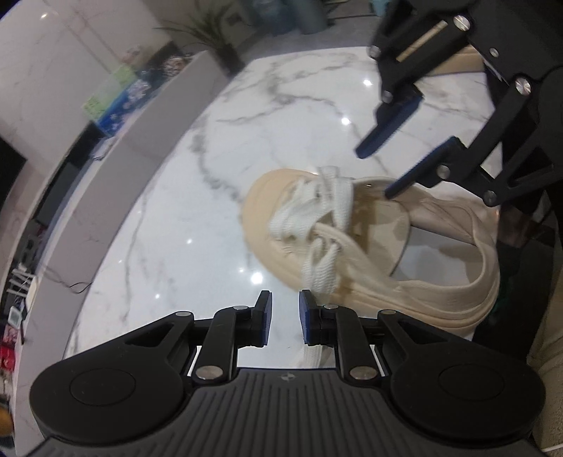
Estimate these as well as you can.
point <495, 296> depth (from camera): 13.2 cm
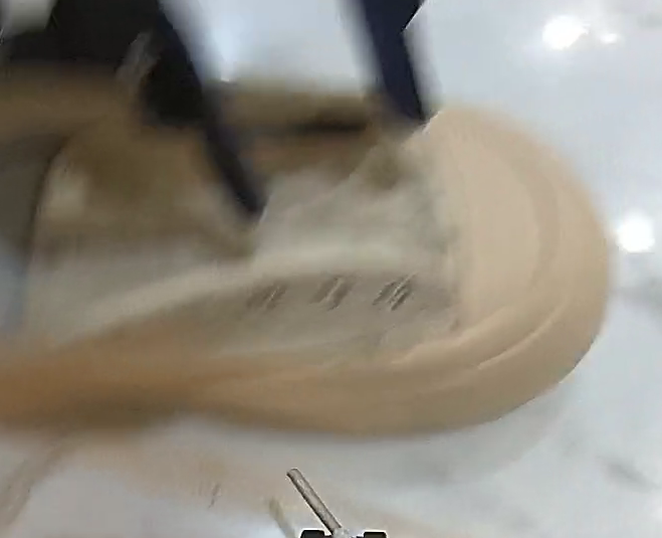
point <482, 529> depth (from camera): 22.6 cm
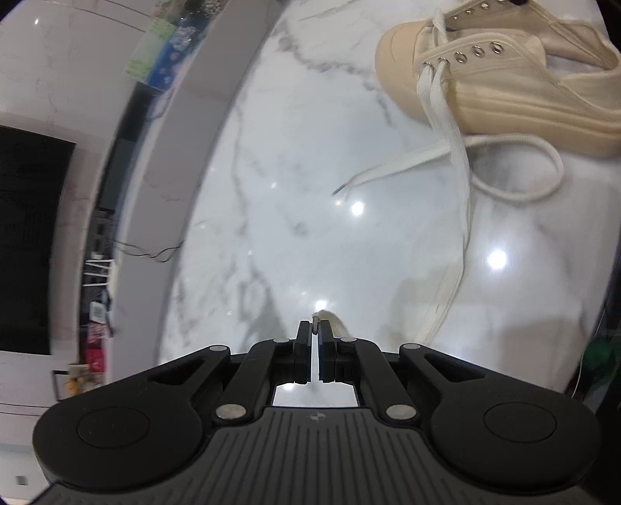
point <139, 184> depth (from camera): 112.9 cm
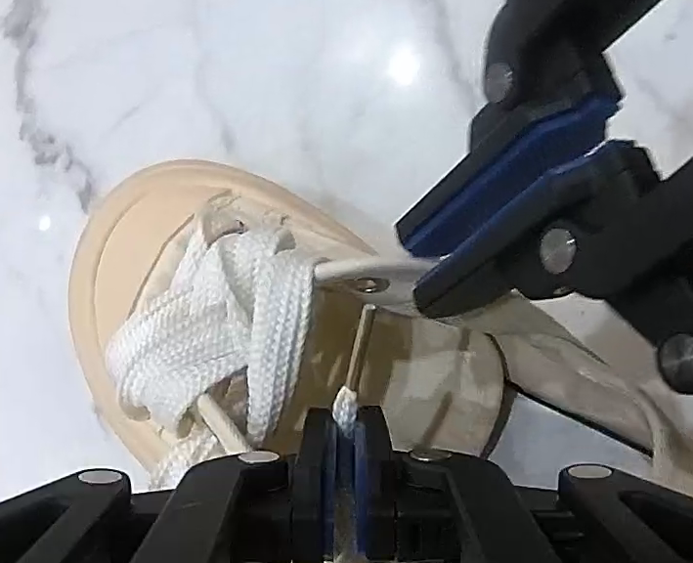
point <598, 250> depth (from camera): 10.1 cm
